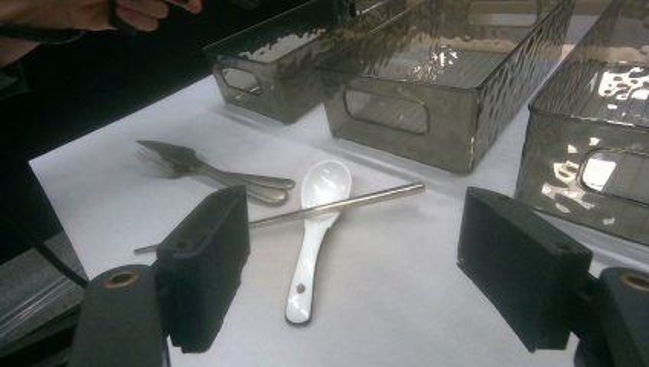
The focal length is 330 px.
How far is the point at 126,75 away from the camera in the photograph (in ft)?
3.335

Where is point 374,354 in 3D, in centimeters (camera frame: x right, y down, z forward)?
(2.7, 9.2, 18.0)

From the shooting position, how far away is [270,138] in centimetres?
37.7

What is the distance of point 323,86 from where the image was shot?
313 mm

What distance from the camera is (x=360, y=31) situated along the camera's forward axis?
0.418m

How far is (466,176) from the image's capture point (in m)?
0.269

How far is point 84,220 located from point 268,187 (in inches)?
7.43

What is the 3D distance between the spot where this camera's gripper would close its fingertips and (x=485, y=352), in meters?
0.123

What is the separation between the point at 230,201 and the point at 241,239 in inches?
0.45

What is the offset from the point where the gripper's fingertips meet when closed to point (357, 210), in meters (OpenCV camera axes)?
(0.018, 0.014, 0.152)

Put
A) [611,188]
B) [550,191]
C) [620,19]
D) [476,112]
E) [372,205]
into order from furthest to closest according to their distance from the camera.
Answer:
[620,19], [372,205], [476,112], [550,191], [611,188]

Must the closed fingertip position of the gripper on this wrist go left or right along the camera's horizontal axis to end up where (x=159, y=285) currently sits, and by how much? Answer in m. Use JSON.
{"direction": "left", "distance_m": 0.041}

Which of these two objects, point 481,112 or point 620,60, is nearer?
point 481,112

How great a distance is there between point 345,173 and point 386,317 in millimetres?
117

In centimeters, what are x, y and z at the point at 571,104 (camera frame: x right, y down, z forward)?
(21.7, -6.9, 28.9)

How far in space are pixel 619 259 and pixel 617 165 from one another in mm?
57

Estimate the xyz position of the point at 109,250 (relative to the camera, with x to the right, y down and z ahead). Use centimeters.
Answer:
(-18.6, 5.7, 28.6)

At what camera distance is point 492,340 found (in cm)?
17.3

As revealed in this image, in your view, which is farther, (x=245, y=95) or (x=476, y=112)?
(x=245, y=95)

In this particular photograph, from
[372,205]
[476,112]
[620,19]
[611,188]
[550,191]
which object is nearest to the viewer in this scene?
[611,188]

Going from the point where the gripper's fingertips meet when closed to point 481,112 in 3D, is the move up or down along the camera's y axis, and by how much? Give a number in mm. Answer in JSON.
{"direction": "up", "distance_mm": 58}

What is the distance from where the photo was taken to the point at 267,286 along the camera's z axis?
0.226 metres

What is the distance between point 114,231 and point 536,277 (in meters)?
0.335

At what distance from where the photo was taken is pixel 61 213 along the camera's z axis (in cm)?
34.4

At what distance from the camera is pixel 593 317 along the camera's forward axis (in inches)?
2.41

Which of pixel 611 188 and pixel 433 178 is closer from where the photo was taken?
pixel 611 188

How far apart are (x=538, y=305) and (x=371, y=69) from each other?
0.339m
